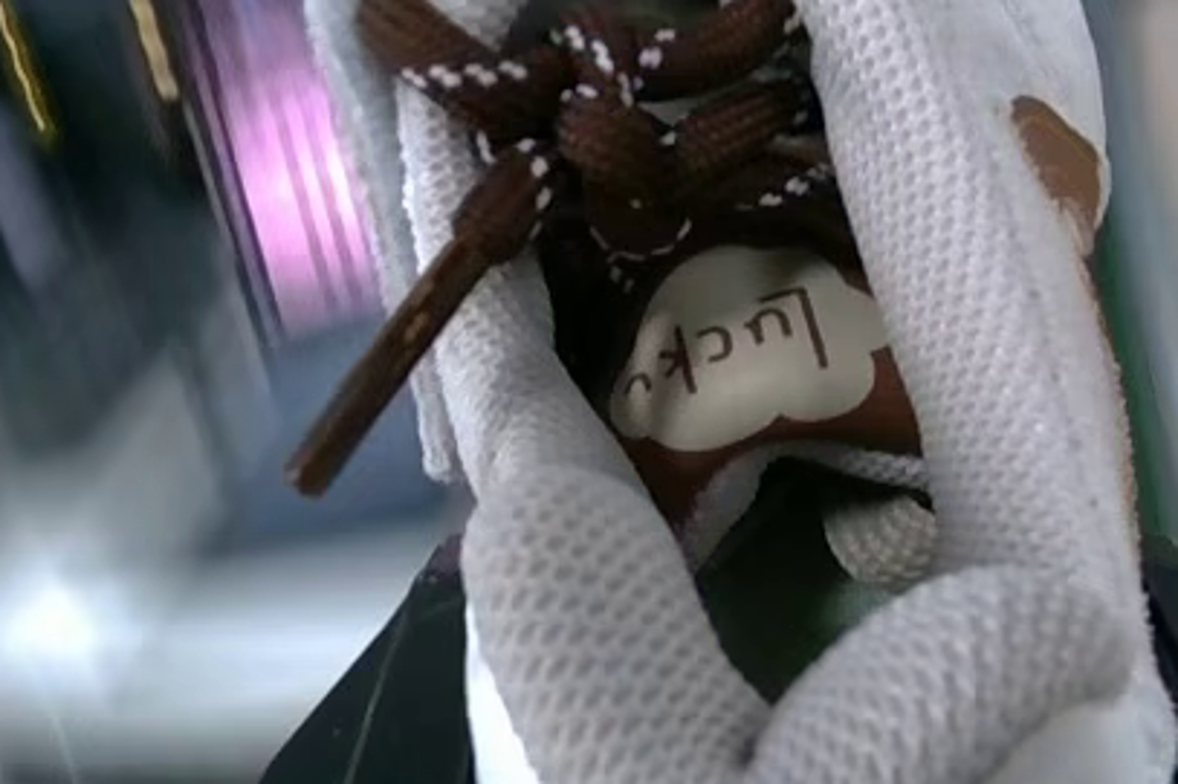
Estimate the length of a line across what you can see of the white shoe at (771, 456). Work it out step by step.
Physical span ≈ 3.7 cm
Edge pixels: (476, 492), (1120, 415)
Apparent span = √((1120 - 476)² + (492 - 415)²) = 649 px
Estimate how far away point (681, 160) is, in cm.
7.6
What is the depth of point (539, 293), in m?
0.077
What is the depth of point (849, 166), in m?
0.072
